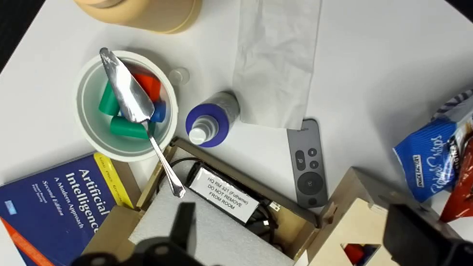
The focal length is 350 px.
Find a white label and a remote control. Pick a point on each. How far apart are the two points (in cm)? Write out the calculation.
White label: at (224, 195), depth ≈ 53.7 cm
Remote control: at (308, 164), depth ≈ 53.5 cm
Gap in the image plane ≈ 13.6 cm
Depth gap = 53.7 - 53.5 = 0.2 cm
Distance = √(gap in the image plane² + depth gap²) = √(13.6² + 0.2²) = 13.6 cm
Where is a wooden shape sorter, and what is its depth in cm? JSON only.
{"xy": [356, 220], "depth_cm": 42.4}
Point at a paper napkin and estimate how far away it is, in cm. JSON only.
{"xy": [278, 62], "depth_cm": 49.7}
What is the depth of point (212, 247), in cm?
53.8
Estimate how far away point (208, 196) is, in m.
0.542
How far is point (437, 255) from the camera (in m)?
0.123
